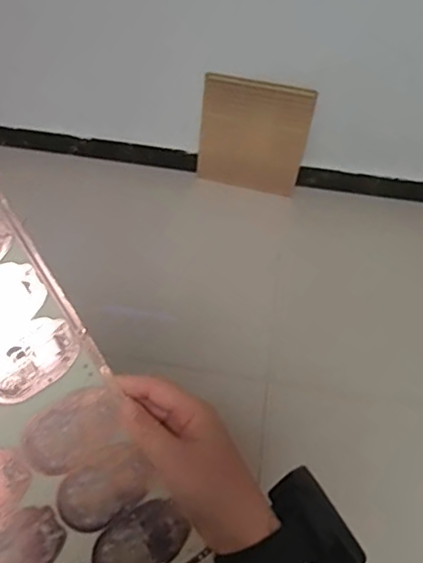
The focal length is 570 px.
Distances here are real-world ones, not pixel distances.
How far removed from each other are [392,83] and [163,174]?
725 millimetres

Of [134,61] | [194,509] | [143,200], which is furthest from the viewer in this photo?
[143,200]

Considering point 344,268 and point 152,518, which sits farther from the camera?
point 344,268

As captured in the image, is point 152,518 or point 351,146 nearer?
point 152,518

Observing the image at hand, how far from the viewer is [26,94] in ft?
5.474

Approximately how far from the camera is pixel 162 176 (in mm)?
1809

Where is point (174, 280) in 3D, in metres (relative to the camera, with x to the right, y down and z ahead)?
(-0.130, -0.006, 1.953)

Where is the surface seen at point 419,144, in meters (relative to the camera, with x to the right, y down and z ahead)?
(0.611, -0.407, 1.694)

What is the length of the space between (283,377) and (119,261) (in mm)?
696

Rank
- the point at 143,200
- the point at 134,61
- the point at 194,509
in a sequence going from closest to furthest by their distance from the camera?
the point at 194,509 → the point at 134,61 → the point at 143,200

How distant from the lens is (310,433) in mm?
1934

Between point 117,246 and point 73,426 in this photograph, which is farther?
point 117,246

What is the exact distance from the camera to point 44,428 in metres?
0.385

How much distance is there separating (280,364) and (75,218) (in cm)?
86.4

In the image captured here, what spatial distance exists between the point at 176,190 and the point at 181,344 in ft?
1.767

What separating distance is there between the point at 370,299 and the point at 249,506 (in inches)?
64.92

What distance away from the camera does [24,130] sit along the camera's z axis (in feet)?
5.739

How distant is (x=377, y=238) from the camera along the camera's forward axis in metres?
1.895

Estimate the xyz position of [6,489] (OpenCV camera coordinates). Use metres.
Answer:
(-0.136, 0.137, 0.376)

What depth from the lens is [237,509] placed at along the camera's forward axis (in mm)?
364

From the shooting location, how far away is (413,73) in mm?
1593

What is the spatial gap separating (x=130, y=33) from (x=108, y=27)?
0.207 feet

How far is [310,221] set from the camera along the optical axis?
1910 mm
